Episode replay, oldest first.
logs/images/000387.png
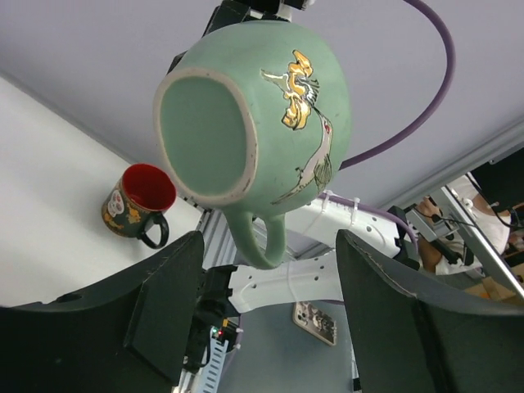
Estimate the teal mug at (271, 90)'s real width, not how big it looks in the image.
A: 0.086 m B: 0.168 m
A
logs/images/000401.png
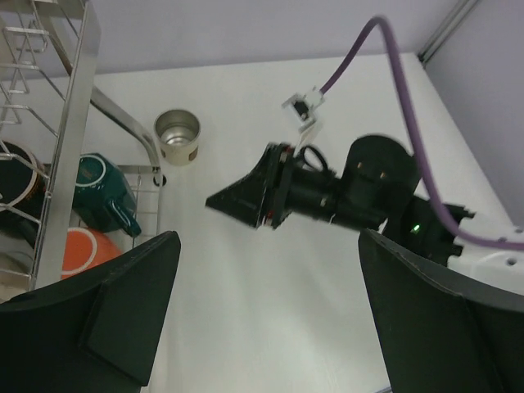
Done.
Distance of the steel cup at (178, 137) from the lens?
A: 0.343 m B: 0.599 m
B
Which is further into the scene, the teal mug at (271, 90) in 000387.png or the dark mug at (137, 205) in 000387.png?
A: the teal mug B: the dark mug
B
